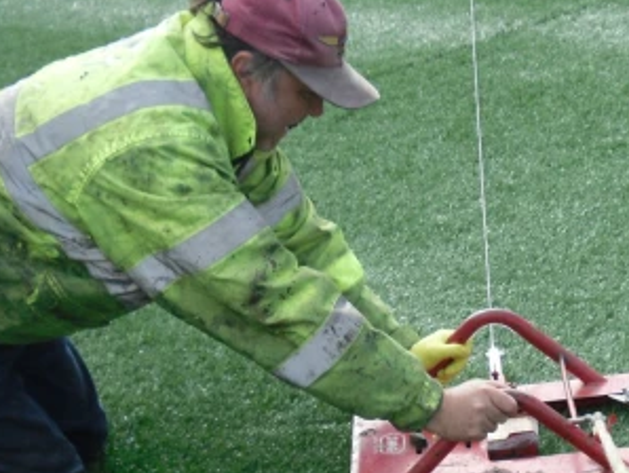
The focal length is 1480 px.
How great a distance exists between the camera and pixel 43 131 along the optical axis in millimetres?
2900

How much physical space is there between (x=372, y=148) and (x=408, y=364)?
2.65m

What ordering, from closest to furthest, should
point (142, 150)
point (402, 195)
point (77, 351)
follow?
point (142, 150)
point (77, 351)
point (402, 195)

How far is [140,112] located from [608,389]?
4.54ft

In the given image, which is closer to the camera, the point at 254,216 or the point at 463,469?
the point at 254,216

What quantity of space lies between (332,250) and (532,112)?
235 centimetres

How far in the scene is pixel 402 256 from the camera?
4.57 metres

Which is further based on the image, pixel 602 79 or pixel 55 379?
pixel 602 79

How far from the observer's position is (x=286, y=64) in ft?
9.49

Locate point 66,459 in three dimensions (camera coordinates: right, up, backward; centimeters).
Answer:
(-56, -51, -342)

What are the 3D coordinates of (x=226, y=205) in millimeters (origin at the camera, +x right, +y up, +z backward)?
(-161, 56, -2784)

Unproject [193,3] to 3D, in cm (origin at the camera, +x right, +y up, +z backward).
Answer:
(-24, 46, -300)

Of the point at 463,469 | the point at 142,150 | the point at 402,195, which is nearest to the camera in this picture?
the point at 142,150

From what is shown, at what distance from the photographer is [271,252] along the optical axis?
111 inches

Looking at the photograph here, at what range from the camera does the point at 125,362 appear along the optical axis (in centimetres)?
421

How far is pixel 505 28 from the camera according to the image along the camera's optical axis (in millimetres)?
6797

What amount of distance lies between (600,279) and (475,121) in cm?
153

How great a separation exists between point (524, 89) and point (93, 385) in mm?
2686

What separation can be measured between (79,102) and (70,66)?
136 millimetres

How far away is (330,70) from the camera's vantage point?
2.90 meters

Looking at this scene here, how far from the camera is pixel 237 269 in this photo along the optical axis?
2775 millimetres

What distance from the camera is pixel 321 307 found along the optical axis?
9.33 feet

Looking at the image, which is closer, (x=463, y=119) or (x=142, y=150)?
(x=142, y=150)
